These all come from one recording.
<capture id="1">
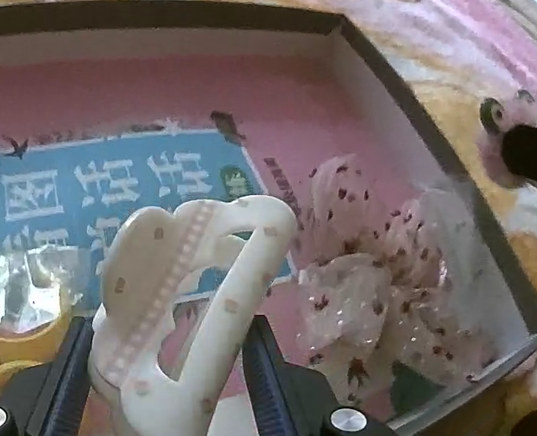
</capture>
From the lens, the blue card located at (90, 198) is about eighteen centimetres away.
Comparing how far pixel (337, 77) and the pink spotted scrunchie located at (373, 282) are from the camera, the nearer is the pink spotted scrunchie located at (373, 282).
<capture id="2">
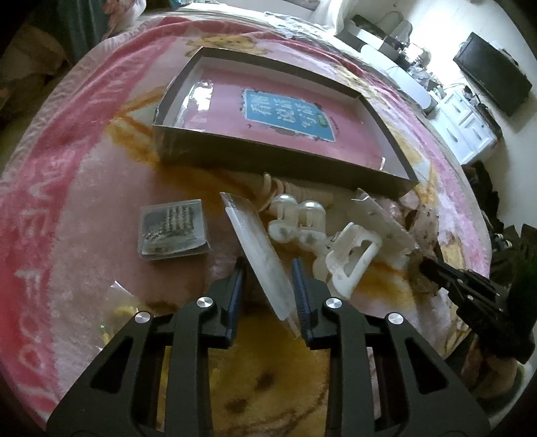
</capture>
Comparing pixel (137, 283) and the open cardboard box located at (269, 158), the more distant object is the open cardboard box located at (269, 158).
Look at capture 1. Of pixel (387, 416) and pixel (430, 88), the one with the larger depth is pixel (430, 88).
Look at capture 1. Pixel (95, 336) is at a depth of nine centimetres.
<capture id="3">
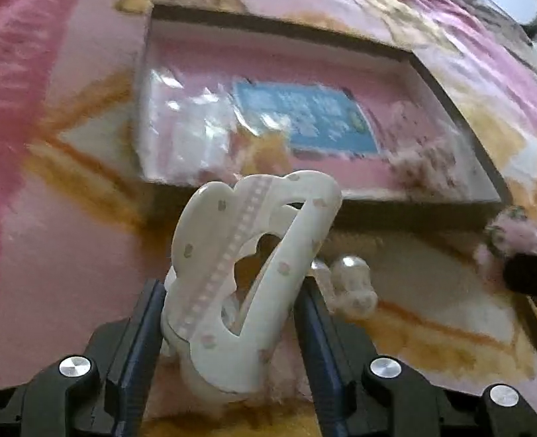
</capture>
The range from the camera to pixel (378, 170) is thirty-three centimetres.
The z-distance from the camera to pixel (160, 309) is ten centimetres.
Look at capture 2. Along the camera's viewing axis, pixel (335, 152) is twenty-four centimetres out.
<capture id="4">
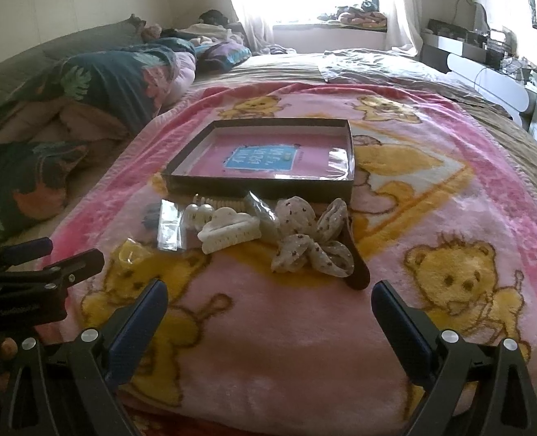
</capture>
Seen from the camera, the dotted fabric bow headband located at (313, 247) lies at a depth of twenty-six centimetres.
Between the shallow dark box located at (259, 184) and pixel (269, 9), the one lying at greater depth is pixel (269, 9).
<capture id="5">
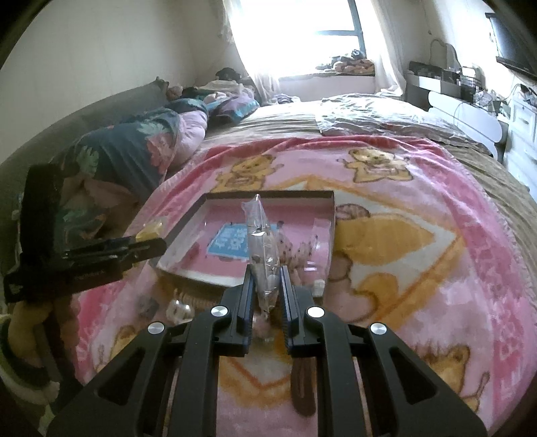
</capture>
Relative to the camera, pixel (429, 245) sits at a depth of twenty-six centimetres.
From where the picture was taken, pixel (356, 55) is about one hundred eighty-one centimetres away.
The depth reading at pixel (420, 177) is forty centimetres.
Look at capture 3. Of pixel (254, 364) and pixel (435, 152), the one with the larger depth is pixel (435, 152).
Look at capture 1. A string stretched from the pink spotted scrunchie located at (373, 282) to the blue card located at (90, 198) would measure twelve centimetres.
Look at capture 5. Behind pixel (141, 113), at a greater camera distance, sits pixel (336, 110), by twenty-eight centimetres.
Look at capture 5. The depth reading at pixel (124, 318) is twenty-seven centimetres.
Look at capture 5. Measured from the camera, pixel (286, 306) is eight centimetres away.
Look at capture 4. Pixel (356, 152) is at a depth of forty-four centimetres.
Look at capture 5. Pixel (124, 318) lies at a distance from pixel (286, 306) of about thirty-five centimetres.
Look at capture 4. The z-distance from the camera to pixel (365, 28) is two hundred six centimetres.
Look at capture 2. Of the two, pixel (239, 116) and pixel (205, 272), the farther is pixel (239, 116).
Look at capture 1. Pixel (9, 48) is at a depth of twenty centimetres.
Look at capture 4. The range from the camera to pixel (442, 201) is thirty-two centimetres.
